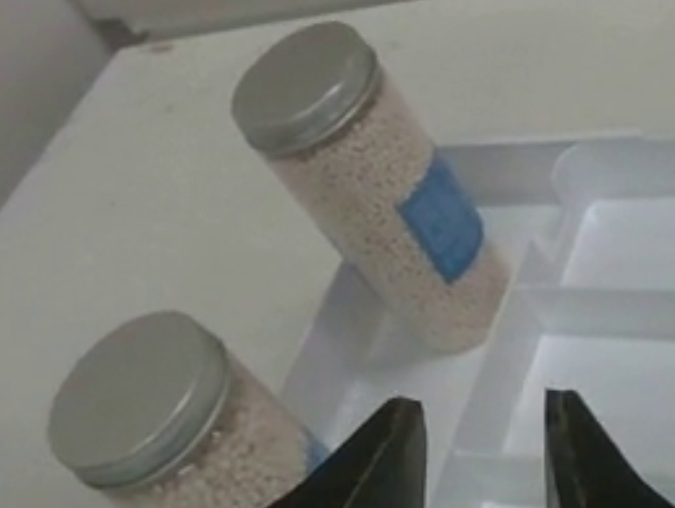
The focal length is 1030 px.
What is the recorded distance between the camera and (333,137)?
389 mm

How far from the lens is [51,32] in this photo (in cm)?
93.8

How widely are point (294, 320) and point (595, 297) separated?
0.611 ft

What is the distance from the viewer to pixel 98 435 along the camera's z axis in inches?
12.60

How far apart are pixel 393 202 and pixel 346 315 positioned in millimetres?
97

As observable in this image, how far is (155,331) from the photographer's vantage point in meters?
0.34

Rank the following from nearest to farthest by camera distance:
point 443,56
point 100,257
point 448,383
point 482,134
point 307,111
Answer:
1. point 307,111
2. point 448,383
3. point 482,134
4. point 443,56
5. point 100,257

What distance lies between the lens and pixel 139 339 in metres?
0.34

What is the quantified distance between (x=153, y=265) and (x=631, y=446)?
13.87 inches

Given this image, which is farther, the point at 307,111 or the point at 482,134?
the point at 482,134

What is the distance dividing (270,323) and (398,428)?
431 mm

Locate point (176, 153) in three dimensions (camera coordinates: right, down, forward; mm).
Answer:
(-106, -68, 732)

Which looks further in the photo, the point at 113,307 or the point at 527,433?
the point at 113,307

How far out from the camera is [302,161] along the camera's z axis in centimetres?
39.8

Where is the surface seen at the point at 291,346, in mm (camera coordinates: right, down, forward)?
(-22, 47, 536)

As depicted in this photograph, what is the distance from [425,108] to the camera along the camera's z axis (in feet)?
2.02

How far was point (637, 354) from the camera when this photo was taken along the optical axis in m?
0.41

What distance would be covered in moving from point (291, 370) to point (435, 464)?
0.08 m

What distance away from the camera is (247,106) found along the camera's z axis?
40.4cm

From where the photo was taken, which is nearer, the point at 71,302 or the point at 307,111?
the point at 307,111

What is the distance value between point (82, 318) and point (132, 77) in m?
0.26

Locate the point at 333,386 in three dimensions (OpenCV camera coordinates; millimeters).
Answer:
(-1, 61, 485)

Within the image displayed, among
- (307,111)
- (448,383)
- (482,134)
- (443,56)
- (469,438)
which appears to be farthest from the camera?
(443,56)
